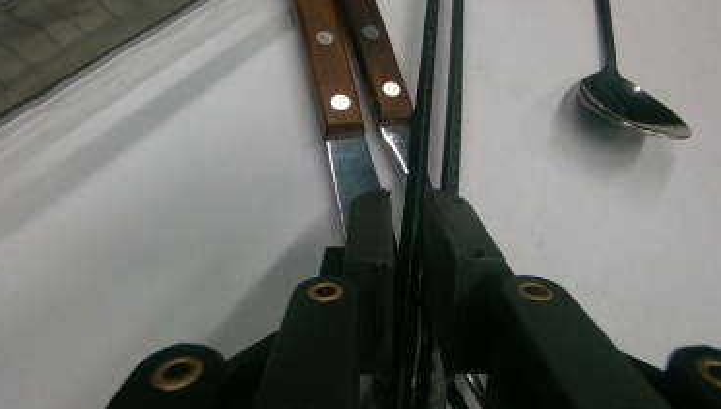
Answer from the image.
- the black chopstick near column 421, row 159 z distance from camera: 134 millimetres
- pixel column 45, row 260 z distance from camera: 110 millimetres
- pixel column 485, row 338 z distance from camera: 74 millimetres
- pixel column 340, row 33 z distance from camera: 145 millimetres
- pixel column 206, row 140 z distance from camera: 132 millimetres
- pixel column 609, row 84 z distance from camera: 162 millimetres
